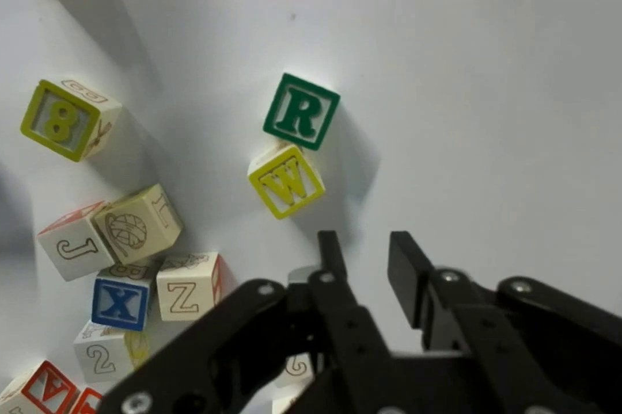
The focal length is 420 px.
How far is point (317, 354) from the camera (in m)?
0.11
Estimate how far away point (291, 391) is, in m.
0.30
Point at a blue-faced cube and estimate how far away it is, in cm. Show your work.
Location: (123, 283)
Edges: (94, 285), (152, 298)
Apparent size = sqrt((152 - 94)**2 + (298 - 285)**2) = 59 px
Real size ~ 3.2 cm
Depth = focal length * real size / apparent size = 420 * 3.2 / 59 = 22.8 cm
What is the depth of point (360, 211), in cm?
25.8
